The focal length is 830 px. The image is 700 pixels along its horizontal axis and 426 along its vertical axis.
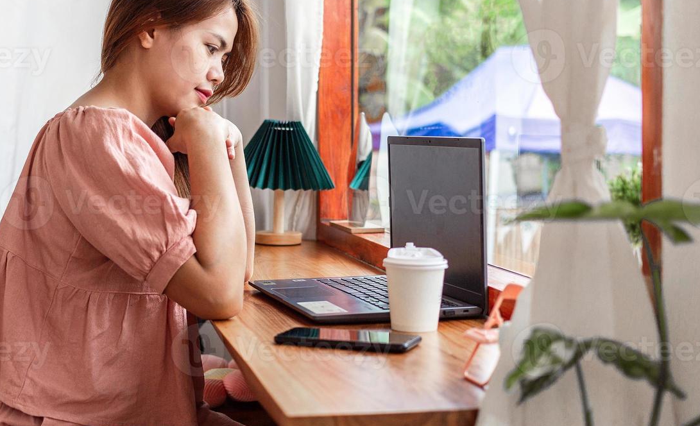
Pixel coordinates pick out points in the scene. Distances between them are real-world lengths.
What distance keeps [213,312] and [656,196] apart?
1.90 ft

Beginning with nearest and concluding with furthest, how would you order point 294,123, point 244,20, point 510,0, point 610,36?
point 610,36, point 244,20, point 510,0, point 294,123

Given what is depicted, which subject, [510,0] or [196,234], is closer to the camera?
[196,234]

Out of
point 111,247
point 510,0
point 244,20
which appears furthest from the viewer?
point 510,0

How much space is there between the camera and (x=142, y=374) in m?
1.18

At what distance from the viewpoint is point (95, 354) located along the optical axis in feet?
3.74

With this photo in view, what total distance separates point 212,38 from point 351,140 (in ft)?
3.29

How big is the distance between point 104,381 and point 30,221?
0.26m

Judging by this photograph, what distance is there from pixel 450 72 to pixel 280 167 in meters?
0.50

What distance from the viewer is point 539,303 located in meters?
0.84

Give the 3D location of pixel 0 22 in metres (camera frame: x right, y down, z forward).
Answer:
(-0.98, -0.54, 2.26)

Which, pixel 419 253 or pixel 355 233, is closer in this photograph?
pixel 419 253

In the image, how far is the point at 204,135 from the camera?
48.6 inches

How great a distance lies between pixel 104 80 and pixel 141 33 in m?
0.10

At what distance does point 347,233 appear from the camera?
205cm

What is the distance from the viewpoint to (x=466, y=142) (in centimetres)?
122

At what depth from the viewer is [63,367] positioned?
1.15m

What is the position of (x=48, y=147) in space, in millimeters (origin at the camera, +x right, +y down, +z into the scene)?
(-432, -94, 1157)

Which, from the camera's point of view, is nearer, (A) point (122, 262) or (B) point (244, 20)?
(A) point (122, 262)

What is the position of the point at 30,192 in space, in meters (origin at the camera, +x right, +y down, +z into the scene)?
(-0.47, -0.03, 1.18)

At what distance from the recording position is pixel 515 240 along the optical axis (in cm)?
160

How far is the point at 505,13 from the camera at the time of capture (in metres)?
1.76

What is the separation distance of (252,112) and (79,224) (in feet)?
4.77
